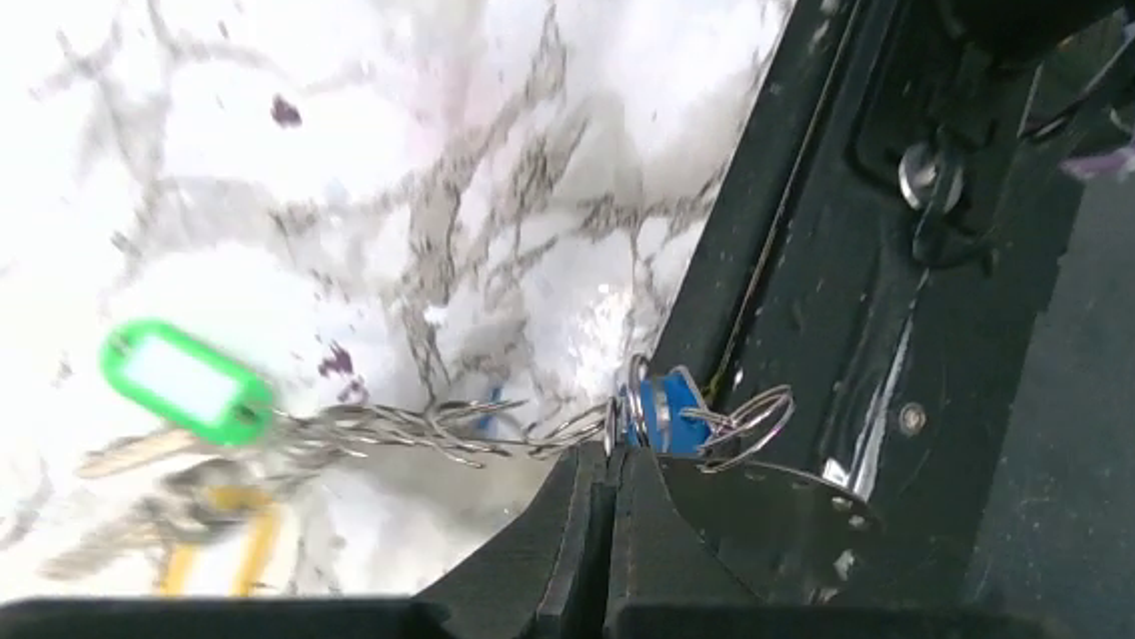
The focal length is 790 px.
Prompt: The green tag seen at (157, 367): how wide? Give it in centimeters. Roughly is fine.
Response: 2 centimeters.

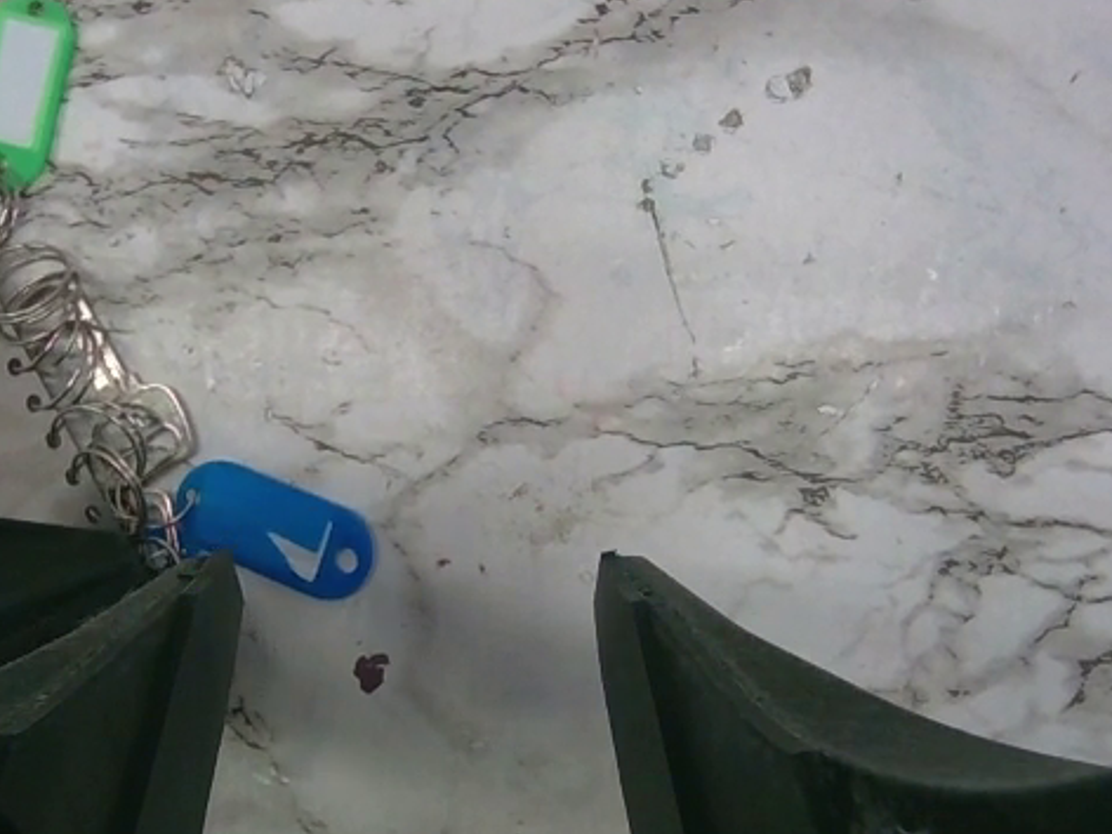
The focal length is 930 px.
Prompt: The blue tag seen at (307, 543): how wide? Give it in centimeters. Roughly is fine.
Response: 2 centimeters.

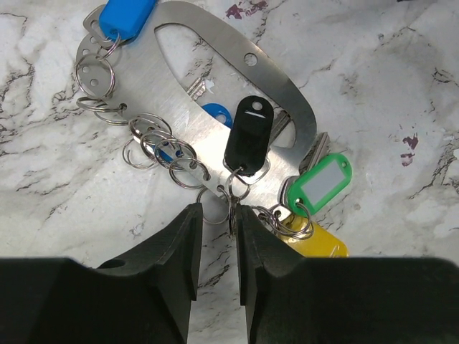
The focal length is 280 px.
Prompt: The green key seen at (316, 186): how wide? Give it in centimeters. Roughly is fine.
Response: 2 centimeters.

